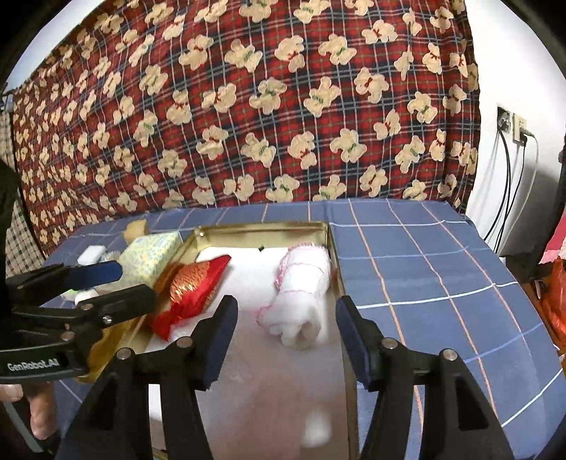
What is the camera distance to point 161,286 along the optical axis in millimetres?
216

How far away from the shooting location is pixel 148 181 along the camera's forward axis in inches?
17.43

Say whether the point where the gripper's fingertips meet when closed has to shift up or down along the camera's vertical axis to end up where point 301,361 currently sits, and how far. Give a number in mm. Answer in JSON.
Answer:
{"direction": "down", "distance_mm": 70}

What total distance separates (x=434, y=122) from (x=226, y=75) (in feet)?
1.473

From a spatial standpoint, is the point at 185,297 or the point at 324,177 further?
the point at 324,177

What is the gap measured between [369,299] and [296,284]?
10.0 centimetres

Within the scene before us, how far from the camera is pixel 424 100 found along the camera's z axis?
1.044 feet

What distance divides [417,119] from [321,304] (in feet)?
1.438

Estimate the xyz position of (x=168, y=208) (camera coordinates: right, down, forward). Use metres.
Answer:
(-0.302, -0.091, 0.500)

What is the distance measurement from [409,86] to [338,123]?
0.615ft

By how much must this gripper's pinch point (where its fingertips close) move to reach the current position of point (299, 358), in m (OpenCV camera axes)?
(0.011, 0.068, 0.050)

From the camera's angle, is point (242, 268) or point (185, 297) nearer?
point (185, 297)

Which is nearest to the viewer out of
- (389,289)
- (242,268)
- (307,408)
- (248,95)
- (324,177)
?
(307,408)

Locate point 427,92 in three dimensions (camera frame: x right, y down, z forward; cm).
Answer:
(30.6, -32.7, 30.6)

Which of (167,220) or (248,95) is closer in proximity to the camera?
(248,95)

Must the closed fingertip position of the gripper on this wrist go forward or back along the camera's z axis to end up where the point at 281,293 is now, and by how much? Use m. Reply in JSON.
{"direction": "forward", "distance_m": 0.072}

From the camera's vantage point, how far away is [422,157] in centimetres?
39.3

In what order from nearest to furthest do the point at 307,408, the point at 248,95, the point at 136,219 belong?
the point at 307,408
the point at 248,95
the point at 136,219

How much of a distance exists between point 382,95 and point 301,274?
38.8 cm

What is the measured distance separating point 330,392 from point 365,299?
12.1 cm

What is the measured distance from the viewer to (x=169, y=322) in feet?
0.617

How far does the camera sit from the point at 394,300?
0.748ft

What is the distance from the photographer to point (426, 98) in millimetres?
314

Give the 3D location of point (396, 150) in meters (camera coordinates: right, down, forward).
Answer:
(0.238, -0.201, 0.395)

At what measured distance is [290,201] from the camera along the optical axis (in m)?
0.490

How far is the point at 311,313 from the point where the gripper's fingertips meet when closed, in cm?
5.2

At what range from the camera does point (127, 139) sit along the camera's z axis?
0.368m
